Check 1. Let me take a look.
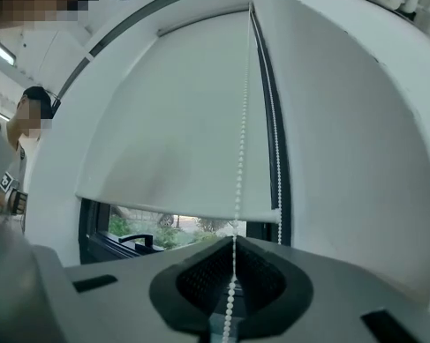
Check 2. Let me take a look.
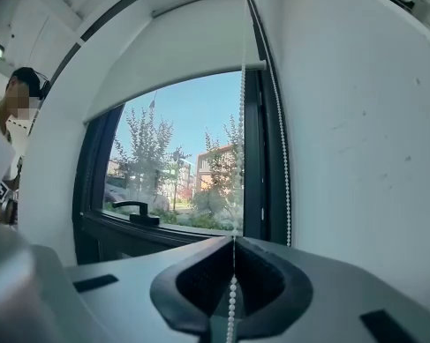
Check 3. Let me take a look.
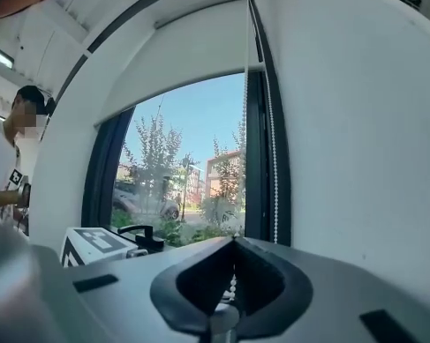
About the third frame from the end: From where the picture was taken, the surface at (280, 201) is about 21.5 centimetres away.
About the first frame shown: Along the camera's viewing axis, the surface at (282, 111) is 27.3 centimetres out.
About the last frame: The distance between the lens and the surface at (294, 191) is 19.3 centimetres.
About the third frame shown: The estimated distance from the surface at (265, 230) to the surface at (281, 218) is 5.8 centimetres.
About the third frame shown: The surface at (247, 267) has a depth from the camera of 8.0 centimetres.
